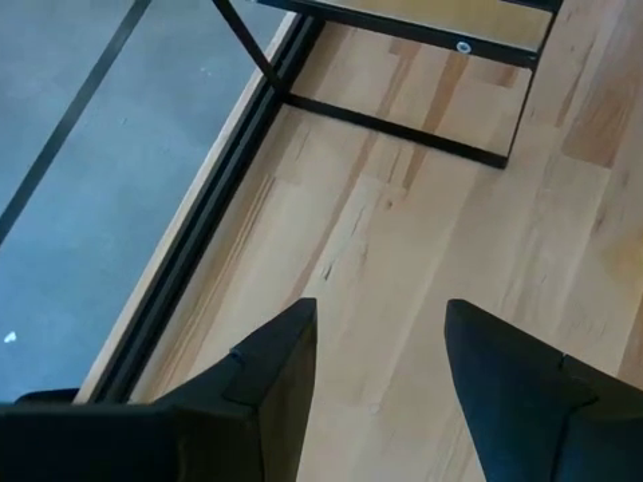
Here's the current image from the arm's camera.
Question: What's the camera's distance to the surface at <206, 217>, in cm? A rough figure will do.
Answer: 37

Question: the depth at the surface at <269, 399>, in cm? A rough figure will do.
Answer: 6

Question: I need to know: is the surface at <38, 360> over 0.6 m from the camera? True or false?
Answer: True.

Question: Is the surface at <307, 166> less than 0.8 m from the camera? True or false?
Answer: True.

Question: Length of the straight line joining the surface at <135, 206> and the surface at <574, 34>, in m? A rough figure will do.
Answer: 1.40

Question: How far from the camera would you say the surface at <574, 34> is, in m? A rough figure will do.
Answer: 0.35

